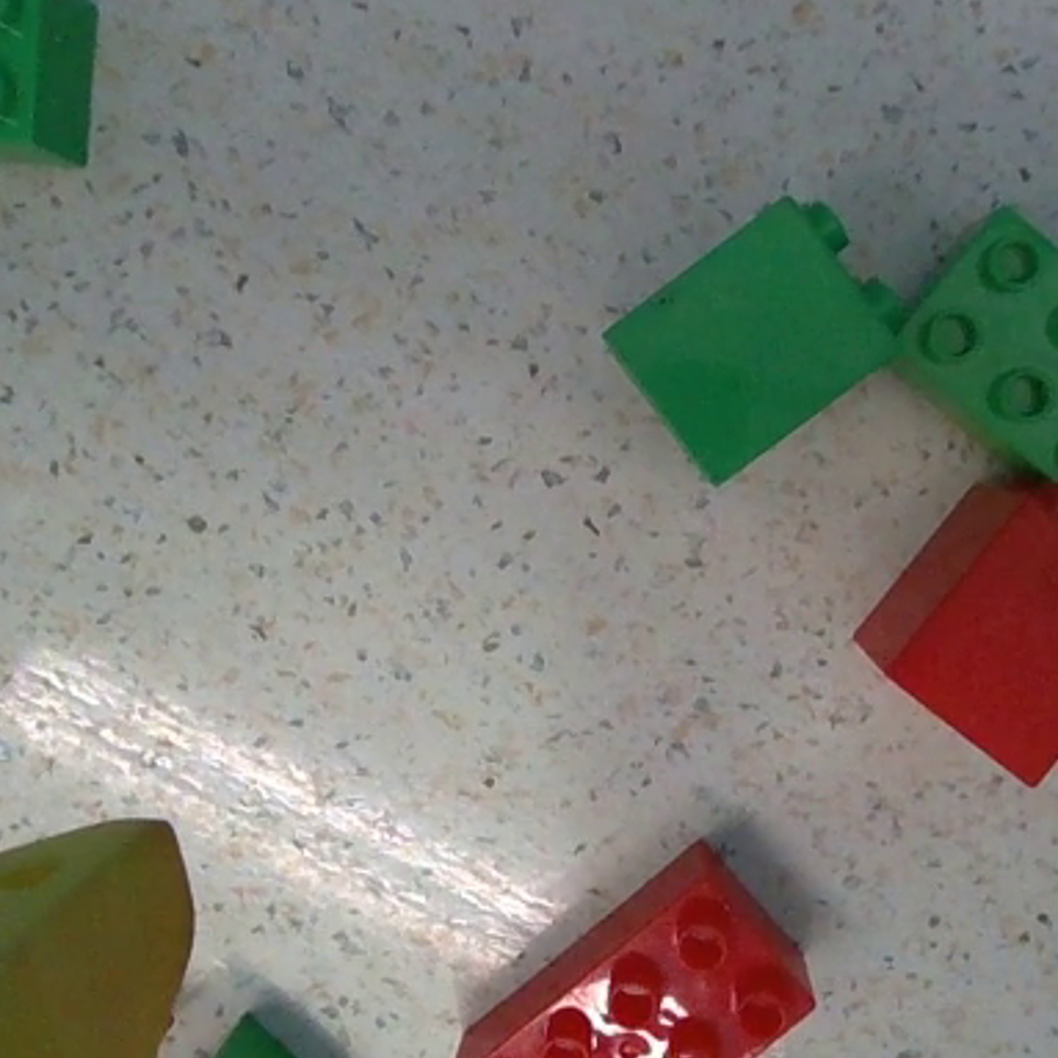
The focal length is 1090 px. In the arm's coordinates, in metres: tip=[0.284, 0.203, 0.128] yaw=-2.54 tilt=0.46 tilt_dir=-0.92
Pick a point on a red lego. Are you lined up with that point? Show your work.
Red lego: at (636, 1004)
Going straight down, the gripper lands at: (642, 648)
Offset right in the image ~ -0.001 m
Offset up in the image ~ -0.061 m
Image right, in the arm's axes = (cos(yaw), sin(yaw)) = (cos(-2.54), sin(-2.54)) = (-0.824, -0.566)
Image up, in the arm's axes = (-sin(yaw), cos(yaw)) = (0.566, -0.824)
Move = offset right * image right + offset up * image up = -0.001 * (-0.824, -0.566) + (-0.061) * (0.566, -0.824) = (-0.034, 0.051) m
Goal = tip + move = (0.284, 0.203) + (-0.034, 0.051) = (0.250, 0.254) m
Distance to move = sqrt((-0.034)**2 + 0.051**2) = 0.061 m
Lined up (within 0.02 m)? 0.061 >= 0.02, so no
